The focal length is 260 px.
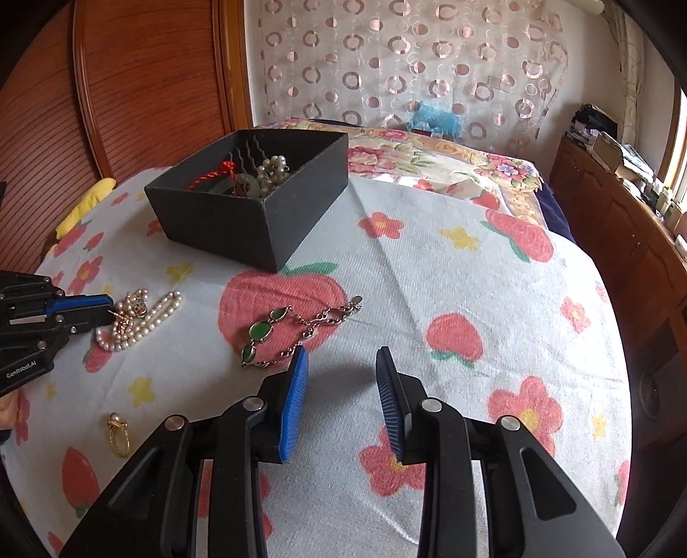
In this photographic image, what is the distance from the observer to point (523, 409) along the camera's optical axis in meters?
0.109

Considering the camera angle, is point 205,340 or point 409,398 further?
point 205,340

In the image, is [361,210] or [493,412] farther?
[361,210]

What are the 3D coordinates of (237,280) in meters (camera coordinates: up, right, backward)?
(0.006, -0.071, -0.168)

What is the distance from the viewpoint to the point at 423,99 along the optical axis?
4.858 feet

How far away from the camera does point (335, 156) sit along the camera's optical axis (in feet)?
0.629

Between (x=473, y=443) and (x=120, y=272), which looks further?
(x=120, y=272)

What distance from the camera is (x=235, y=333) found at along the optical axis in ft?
0.468

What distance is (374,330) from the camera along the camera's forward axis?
14.4cm

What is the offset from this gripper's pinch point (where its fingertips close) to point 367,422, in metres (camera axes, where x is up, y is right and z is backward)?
(-0.025, 0.010, 0.017)

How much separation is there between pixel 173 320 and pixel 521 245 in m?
0.282

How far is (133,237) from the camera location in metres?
0.208

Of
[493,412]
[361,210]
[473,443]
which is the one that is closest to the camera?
[473,443]

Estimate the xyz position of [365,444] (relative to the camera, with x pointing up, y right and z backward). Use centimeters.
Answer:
(-7.0, 1.0, -10.5)

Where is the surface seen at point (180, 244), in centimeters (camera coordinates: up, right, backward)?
(3.8, -13.9, -19.5)

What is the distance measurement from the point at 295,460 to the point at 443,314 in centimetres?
11.4

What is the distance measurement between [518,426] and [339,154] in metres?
0.213

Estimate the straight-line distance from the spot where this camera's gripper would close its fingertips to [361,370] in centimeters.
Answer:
1.0

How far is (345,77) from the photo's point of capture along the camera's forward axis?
1488 millimetres

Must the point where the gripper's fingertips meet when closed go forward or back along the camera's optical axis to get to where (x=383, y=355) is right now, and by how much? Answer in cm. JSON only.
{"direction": "back", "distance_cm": 1.8}

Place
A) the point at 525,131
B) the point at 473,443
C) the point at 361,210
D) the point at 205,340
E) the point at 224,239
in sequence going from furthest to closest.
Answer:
1. the point at 525,131
2. the point at 361,210
3. the point at 224,239
4. the point at 205,340
5. the point at 473,443

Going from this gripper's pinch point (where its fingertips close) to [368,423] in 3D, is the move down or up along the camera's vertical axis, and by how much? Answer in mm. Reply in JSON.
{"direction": "down", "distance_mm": 26}

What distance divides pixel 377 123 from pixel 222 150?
1.914 meters

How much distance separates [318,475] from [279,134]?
0.871 ft

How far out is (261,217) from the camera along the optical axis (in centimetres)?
13.6

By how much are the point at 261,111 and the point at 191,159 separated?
224.8cm

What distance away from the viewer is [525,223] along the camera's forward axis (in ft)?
0.717
